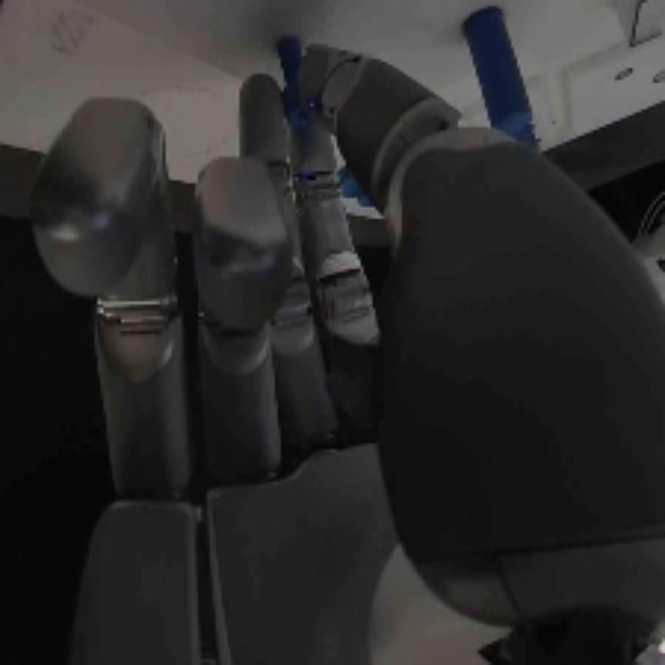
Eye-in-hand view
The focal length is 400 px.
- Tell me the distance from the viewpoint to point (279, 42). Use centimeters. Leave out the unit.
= 11.3
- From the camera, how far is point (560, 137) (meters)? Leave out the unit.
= 0.295
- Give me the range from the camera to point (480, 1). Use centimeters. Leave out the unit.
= 10.8
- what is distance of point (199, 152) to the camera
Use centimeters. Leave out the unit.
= 20.2
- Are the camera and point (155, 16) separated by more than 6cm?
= yes
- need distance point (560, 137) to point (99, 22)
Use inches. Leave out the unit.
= 13.6
